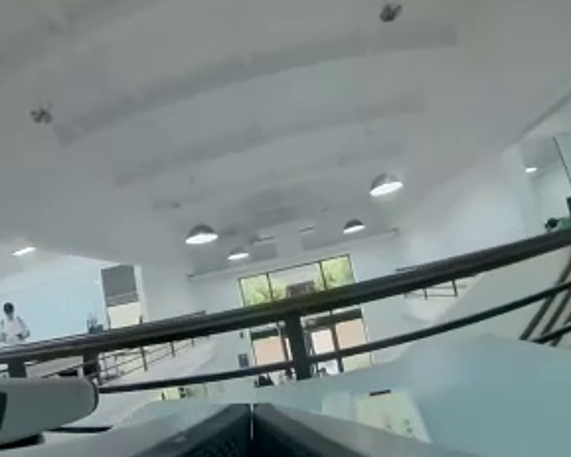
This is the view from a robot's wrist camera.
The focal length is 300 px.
Input: how far away is the point at [447, 18] from the camera in this shot
In meters, please.
Output: about 3.15 m
Input: What's the range from the camera to the point at [394, 34] (meters)?
Output: about 3.37 m
Input: Which is the more faraway one, the telephone at [388, 412] or the point at [220, 155]?
Output: the point at [220, 155]
Input: What's the range from the camera to the point at [279, 113] (meters)?
Output: about 4.52 m
Input: Is the point at [236, 66] more than 1.9 m from where the picture was taken? True or false?
Output: true
Input: what is distance of the point at [36, 155] to the camera
In meters, please.
Output: about 3.32 m
Input: For this image, determine the depth of the point at [326, 76]. In meters, please.
Output: about 3.91 m
